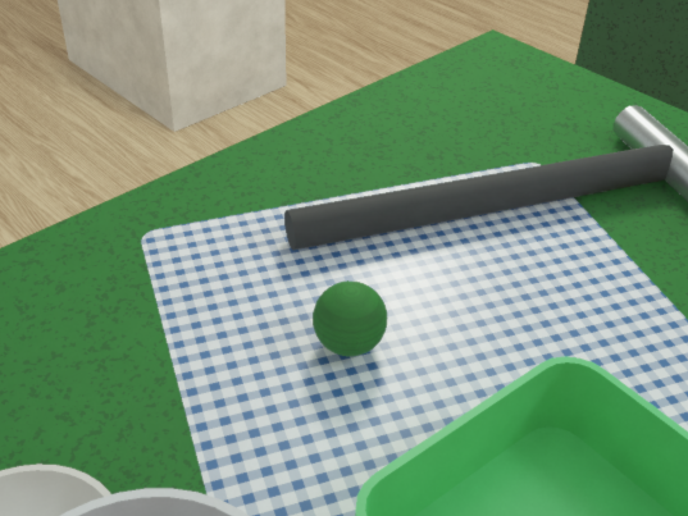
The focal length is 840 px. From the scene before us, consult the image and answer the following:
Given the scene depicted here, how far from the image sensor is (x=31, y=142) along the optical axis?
177.9 cm

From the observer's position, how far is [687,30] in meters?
0.830

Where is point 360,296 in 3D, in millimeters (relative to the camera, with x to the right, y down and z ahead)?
(9, 20, 431)

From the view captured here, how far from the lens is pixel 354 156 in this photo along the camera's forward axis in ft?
1.973

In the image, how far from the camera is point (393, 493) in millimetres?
349

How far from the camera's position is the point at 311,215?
1.658ft

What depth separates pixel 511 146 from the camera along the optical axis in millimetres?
618

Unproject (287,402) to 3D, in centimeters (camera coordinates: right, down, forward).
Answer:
(-2.8, 7.3, 42.6)

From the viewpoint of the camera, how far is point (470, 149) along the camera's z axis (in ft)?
2.014

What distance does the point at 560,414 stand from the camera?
408 millimetres
